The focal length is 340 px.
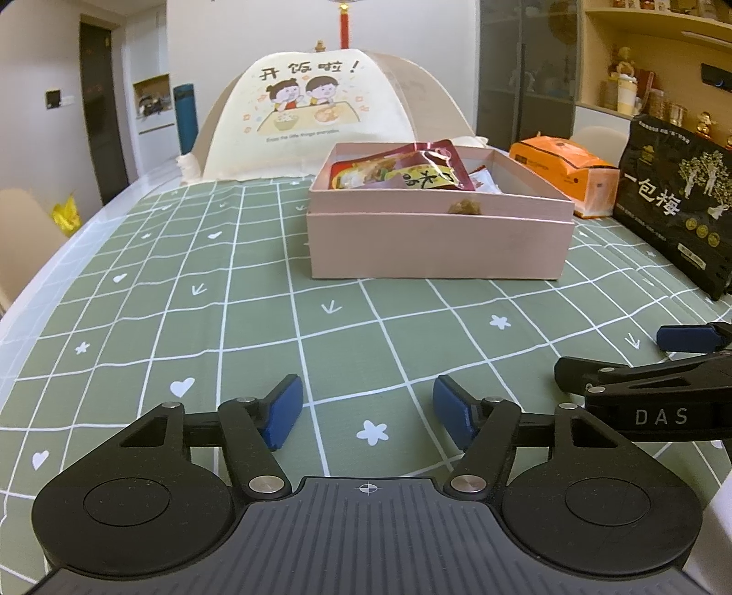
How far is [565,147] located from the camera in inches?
14.98

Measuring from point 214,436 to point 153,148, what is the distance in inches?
132.52

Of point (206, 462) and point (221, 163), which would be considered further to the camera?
point (221, 163)

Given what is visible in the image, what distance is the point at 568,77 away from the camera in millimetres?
1106

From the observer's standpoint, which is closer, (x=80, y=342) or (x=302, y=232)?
(x=80, y=342)

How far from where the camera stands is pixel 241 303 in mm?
221

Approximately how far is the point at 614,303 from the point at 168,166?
899 mm

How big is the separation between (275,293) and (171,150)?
11.126 ft

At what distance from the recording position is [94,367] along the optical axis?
0.559ft

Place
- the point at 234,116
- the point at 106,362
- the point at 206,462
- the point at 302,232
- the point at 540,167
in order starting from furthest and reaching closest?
1. the point at 234,116
2. the point at 540,167
3. the point at 302,232
4. the point at 106,362
5. the point at 206,462

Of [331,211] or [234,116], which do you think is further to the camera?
[234,116]

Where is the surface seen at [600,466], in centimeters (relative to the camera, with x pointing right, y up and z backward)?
(5.2, -3.7, -5.7)

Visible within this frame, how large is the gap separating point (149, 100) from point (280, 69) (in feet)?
9.36

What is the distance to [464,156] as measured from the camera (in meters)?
0.36

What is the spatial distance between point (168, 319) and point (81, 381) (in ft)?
0.26

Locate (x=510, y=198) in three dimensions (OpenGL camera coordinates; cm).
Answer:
(9.4, 6.9, -20.6)

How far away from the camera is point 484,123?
177.7 centimetres

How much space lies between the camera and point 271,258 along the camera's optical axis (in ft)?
0.88

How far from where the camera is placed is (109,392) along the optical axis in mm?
155

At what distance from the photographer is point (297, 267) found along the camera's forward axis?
0.26 metres

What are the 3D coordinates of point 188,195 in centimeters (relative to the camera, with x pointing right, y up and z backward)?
(-26.7, 16.0, -44.4)

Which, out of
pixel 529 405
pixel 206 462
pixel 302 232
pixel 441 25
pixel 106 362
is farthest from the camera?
pixel 441 25

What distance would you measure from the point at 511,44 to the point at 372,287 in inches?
75.97
